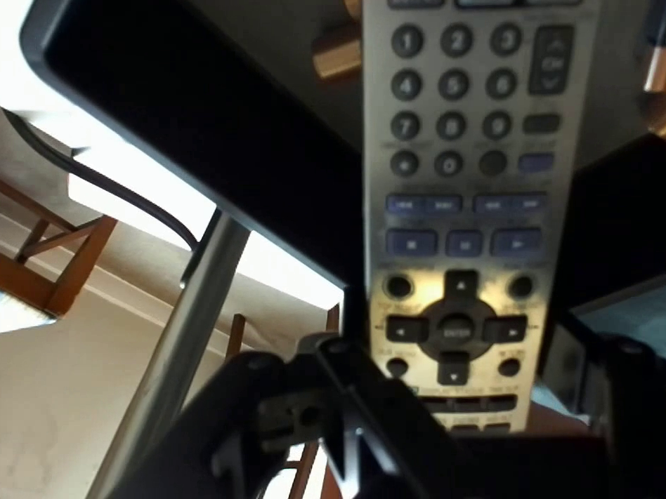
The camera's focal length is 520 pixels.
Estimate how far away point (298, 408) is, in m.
0.12
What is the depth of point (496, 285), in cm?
13.4
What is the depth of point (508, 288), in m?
0.14
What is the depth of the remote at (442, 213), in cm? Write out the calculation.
Actual size ≈ 4.9 cm
Endpoints: (364, 213), (565, 213)
Size in the image = 565 − 364 = 201 px
Distance = focal length × actual size ÷ size in the image = 520 × 4.9 ÷ 201 = 12.7 cm
